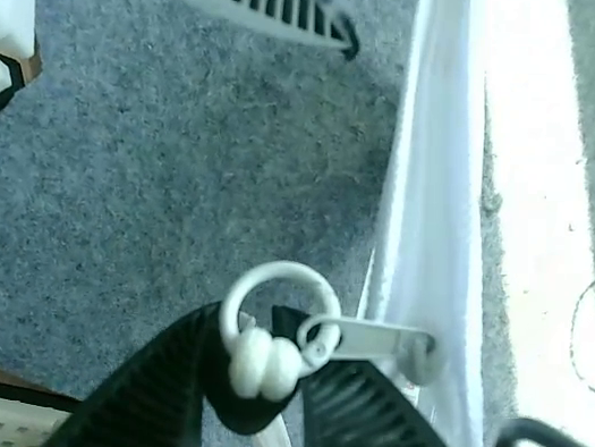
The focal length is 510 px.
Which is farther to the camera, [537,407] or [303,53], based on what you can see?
[537,407]

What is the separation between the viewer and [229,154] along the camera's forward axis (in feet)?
0.881

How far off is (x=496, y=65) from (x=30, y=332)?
29.5 cm

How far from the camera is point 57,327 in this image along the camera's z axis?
0.830 feet

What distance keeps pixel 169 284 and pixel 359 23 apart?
175 mm

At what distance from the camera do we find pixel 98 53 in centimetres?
24.7

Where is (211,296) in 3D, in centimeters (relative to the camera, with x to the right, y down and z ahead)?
(-4.6, 3.9, 27.1)

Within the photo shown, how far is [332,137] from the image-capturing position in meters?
0.282

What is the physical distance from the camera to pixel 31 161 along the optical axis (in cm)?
24.4

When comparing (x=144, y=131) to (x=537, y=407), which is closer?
(x=144, y=131)

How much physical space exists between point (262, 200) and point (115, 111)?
0.283 ft

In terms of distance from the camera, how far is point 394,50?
0.944 feet

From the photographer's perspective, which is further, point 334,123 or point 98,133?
point 334,123

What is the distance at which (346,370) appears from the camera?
10.2 cm

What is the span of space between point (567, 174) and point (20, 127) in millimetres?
313

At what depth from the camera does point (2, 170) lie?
24.1cm

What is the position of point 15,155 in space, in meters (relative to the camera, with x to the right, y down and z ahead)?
(-0.134, -0.032, 0.242)

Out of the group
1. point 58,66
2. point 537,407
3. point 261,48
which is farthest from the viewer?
point 537,407

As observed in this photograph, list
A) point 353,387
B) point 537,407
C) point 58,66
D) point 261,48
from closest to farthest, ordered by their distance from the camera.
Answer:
point 353,387
point 58,66
point 261,48
point 537,407

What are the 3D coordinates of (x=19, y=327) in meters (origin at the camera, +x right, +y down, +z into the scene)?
(-0.136, 0.051, 0.248)

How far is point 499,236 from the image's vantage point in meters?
0.316

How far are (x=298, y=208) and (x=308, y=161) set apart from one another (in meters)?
0.026

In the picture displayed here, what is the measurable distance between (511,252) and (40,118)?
27.5cm
